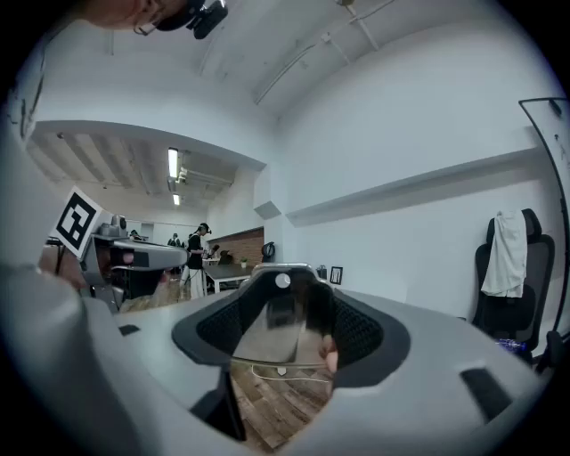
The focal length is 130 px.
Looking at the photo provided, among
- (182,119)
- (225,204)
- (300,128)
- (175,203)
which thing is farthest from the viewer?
(175,203)

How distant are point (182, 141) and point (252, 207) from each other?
4.667ft

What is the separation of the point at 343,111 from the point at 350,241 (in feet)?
4.03

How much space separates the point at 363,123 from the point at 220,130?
1.45 m

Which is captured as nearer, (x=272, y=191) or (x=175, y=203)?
(x=272, y=191)

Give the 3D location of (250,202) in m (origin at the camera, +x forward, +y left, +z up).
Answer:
(2.326, 0.632, 0.397)

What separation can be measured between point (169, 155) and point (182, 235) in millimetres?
3726

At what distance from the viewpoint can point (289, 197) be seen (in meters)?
1.50

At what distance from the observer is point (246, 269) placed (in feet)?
6.89

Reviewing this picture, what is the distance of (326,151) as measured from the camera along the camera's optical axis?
114.0 centimetres

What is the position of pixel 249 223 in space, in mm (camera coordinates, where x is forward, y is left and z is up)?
(2284, 633, 32)

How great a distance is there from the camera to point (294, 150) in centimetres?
149.0

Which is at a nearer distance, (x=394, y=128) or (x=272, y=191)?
(x=394, y=128)

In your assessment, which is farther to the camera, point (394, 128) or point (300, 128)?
point (300, 128)

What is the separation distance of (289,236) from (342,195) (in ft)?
2.50

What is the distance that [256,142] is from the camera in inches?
60.24

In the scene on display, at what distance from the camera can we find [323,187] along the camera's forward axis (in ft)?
3.76

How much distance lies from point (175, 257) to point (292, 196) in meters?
1.36

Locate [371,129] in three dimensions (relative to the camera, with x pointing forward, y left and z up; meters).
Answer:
(0.812, -0.666, 0.743)

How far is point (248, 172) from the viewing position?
256.6cm

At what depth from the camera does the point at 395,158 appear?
0.69 meters

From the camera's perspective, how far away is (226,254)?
3140mm

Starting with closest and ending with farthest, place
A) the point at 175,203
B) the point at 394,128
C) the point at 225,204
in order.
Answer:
the point at 394,128, the point at 225,204, the point at 175,203
